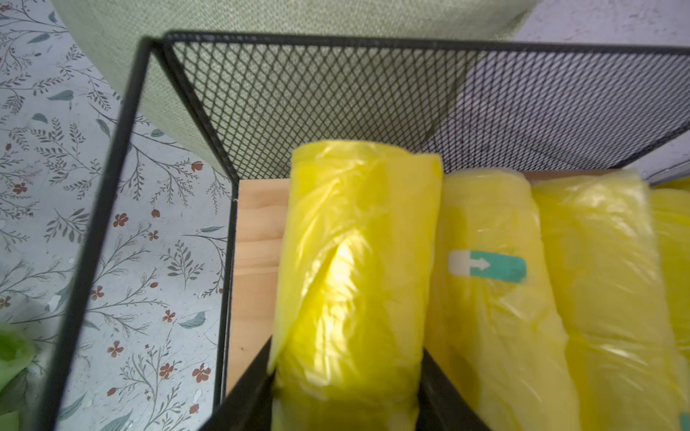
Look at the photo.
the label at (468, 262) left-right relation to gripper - Right.
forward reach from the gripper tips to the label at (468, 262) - 2.1 cm.
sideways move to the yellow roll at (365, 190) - Right: 0.6 cm.
